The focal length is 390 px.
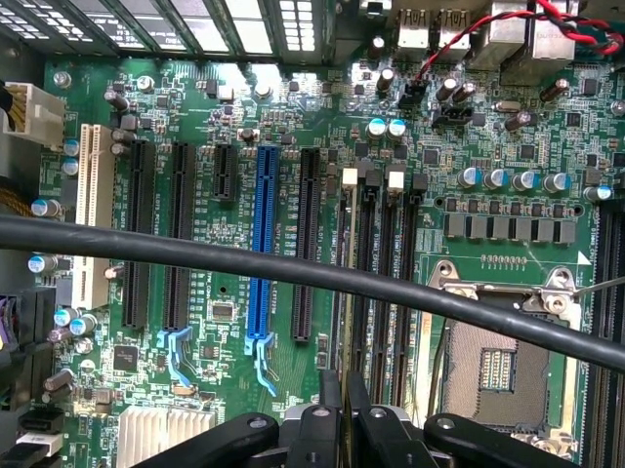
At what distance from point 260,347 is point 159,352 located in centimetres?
5.5

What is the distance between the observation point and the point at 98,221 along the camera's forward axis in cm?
17.9

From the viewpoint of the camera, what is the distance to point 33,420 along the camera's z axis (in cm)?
18.8

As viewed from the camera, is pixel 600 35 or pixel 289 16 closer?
pixel 289 16

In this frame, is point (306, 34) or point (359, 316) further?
point (359, 316)

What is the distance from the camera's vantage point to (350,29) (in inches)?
7.08

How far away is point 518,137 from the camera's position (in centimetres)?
18.5

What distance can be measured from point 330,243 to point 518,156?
100 mm

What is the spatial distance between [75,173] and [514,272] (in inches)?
8.57

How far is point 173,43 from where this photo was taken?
177 mm

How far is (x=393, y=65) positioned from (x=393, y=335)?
0.433 feet

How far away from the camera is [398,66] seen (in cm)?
18.6

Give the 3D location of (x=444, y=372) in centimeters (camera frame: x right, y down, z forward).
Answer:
(6.5, 6.6, 18.6)

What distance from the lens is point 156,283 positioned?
0.628 feet

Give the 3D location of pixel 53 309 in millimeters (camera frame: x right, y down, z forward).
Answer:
(-130, 36, 191)

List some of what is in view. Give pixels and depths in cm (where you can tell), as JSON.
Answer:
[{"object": "ram", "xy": [344, 292]}, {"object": "empty processor socket", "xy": [498, 366], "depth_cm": 18.5}]

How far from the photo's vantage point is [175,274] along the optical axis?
0.186m
